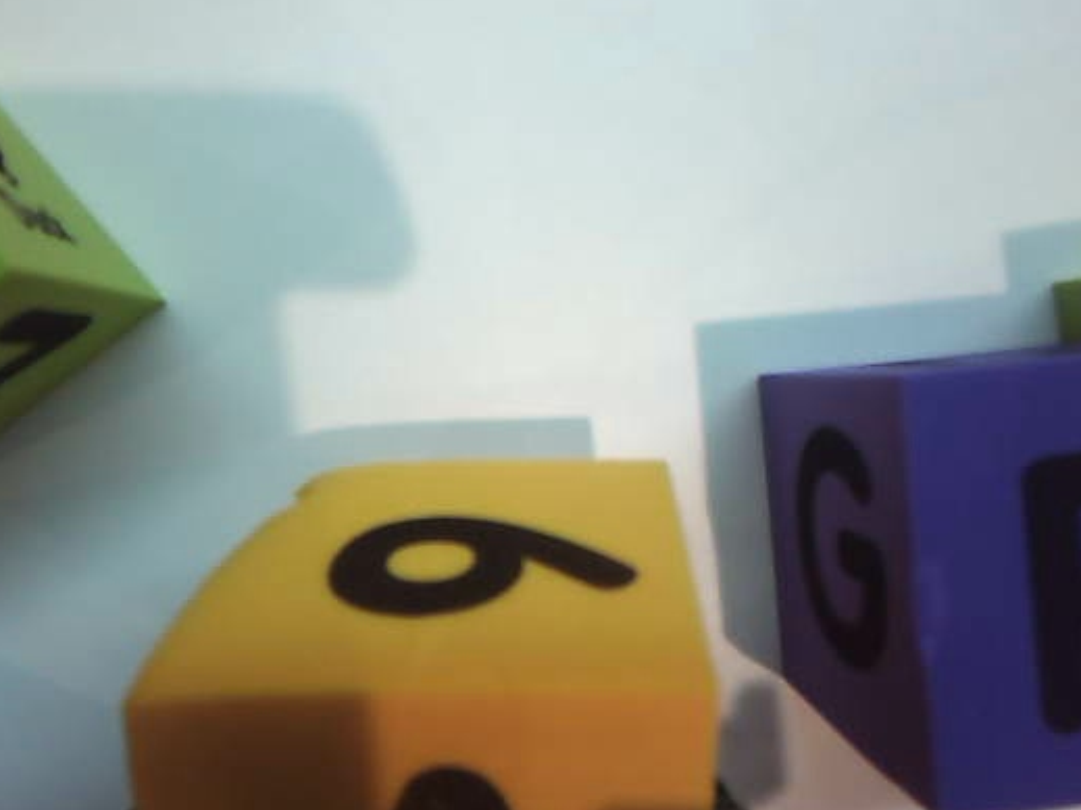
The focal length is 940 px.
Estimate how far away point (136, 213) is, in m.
0.14
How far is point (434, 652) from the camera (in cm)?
8.0
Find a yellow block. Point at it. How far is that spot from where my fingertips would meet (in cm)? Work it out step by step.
Where the fingertips would meet: at (446, 798), depth ≈ 9.5 cm
Yellow block: at (430, 702), depth ≈ 7.6 cm
Ahead = object depth - fingertip depth = 7.6 - 9.5 = -1.9 cm
Right of the fingertips ≈ 0.1 cm
Down from the fingertips ≈ -1.5 cm
Distance = √(ahead² + right² + down²) = √((-1.9)² + 0.1² + (-1.5)²) = 2.4 cm
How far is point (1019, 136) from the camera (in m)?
0.15
